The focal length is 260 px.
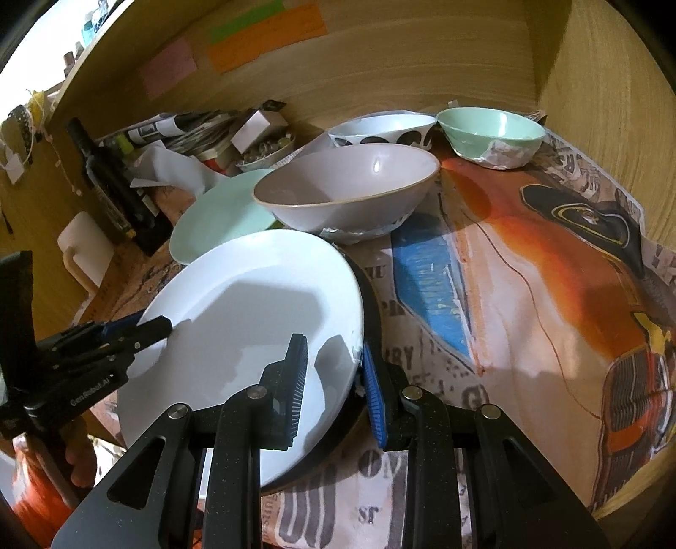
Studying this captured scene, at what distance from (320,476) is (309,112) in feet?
1.528

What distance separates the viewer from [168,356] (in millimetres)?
173

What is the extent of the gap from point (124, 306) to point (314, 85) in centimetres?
43.8

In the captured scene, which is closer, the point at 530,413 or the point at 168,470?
the point at 168,470

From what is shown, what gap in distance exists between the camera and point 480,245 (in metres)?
0.173

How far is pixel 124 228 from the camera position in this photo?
317 mm

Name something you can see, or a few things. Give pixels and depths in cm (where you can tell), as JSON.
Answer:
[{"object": "dark plate", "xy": [376, 311], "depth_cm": 13.4}, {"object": "grey bowl", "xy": [347, 189], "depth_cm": 26.3}, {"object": "spotted bowl", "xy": [380, 129]}, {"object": "green bowl", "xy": [490, 129], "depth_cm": 27.4}]

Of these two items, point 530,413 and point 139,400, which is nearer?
point 530,413

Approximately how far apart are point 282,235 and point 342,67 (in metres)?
0.319

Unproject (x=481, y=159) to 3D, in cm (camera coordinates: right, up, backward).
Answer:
(16.9, 13.5, -23.4)

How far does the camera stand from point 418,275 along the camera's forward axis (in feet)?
0.572

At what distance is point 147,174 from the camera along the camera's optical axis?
0.318m

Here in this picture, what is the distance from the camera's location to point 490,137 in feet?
0.649

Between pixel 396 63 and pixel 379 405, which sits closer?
pixel 379 405

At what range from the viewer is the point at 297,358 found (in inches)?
3.89

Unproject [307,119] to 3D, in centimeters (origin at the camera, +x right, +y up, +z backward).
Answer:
(-3.9, 27.1, -38.2)

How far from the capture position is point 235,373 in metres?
0.153

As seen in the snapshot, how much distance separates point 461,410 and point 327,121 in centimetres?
43.9
